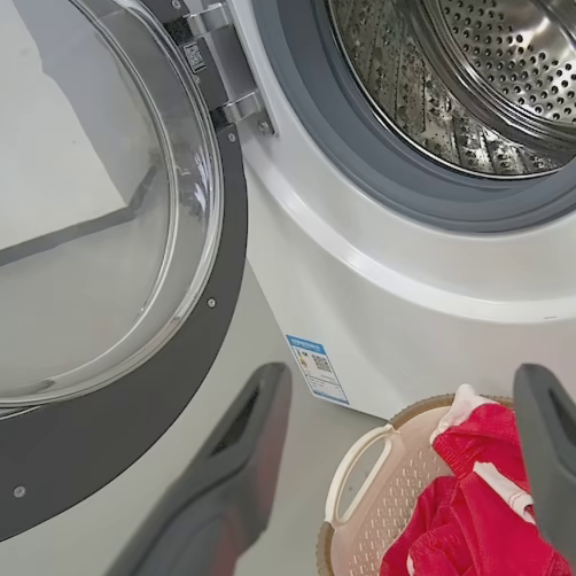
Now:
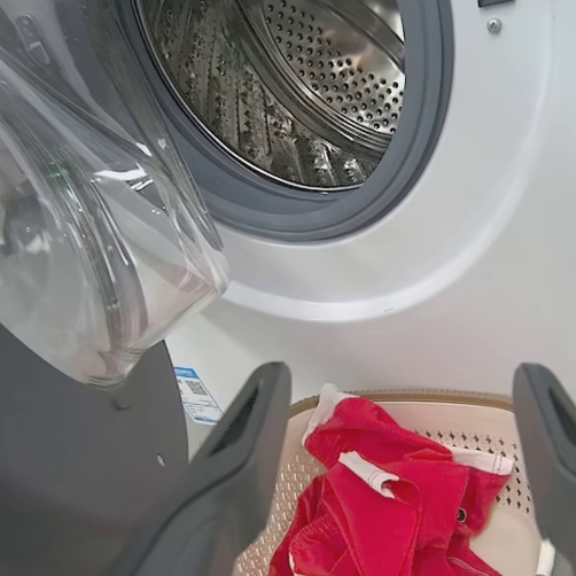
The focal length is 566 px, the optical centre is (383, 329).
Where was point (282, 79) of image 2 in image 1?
[444, 53]
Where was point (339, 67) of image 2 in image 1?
[508, 43]
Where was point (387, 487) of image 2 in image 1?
[528, 510]
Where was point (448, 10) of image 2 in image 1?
out of view
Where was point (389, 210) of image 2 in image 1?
[573, 209]
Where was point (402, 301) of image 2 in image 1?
[568, 310]
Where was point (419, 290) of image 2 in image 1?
out of view
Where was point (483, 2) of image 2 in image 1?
out of view
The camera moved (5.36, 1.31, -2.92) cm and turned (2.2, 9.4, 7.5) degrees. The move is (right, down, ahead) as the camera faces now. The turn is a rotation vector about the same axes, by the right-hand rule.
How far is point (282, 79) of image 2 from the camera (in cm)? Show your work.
In image 1: (444, 53)
Lens distortion: small
With the camera's turn undone = (444, 53) rotated by (-2.2, -9.4, -7.5) degrees = (316, 80)
Parallax in x = 316 − 282 = 34 px
Pixels from centre = 316 − 383 = -67 px
Depth = (focal length × move right − pixels from centre × move ahead) / parallax = (566 × 5.36 − (-67) × (-2.92)) / 34 = (3033.76 − 195.64) / 34 = 2838.12 / 34 = 83.5 cm
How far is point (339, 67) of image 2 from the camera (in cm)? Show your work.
In image 1: (508, 43)
Lens distortion: small
With the camera's turn undone = (508, 43) rotated by (-2.2, -9.4, -7.5) degrees = (377, 67)
Parallax in x = 377 − 339 = 38 px
Pixels from centre = 377 − 383 = -6 px
Depth = (focal length × move right − pixels from centre × move ahead) / parallax = (566 × 5.36 − (-6) × (-2.92)) / 38 = (3033.76 − 17.52) / 38 = 3016.24 / 38 = 79.4 cm
